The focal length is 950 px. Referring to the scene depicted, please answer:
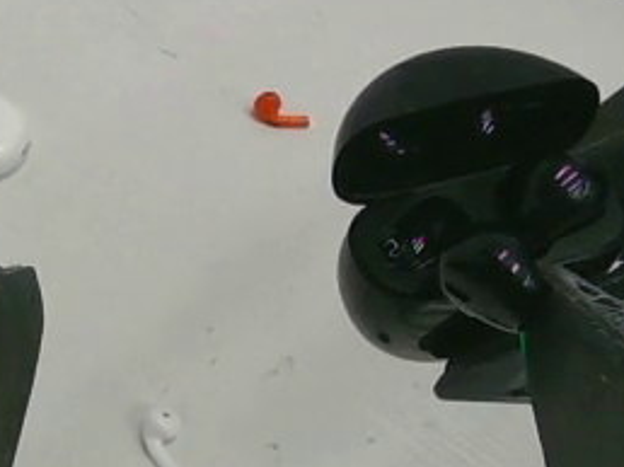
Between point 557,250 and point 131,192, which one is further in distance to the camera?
point 131,192

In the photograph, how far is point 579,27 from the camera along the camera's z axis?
633 mm

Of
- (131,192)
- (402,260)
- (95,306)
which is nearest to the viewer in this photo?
(402,260)

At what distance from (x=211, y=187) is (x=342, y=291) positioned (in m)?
0.340

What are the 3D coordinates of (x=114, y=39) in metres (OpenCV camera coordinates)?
(-0.115, -0.113, 0.543)

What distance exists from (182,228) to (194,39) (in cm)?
13.9

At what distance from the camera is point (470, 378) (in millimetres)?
162

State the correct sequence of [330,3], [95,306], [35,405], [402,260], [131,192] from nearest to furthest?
[402,260], [35,405], [95,306], [131,192], [330,3]

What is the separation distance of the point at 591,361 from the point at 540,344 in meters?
0.023

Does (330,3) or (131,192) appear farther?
(330,3)

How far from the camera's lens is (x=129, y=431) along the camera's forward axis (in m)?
0.407

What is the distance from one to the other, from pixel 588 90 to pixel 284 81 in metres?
0.407

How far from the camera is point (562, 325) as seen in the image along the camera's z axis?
0.420 ft

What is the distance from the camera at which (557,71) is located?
15.1 centimetres

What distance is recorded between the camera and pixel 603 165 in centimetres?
17.3

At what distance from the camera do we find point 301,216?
0.493 meters

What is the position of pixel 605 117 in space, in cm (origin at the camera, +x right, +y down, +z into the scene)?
(5.4, -2.1, 17.6)

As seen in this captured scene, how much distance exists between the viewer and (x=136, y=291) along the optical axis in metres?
0.448

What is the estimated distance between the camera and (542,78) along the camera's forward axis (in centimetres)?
14.9

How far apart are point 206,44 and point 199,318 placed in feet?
0.612

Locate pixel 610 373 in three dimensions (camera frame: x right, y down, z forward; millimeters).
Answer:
(34, 16, 109)

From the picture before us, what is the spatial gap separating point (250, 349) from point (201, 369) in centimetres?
2.5
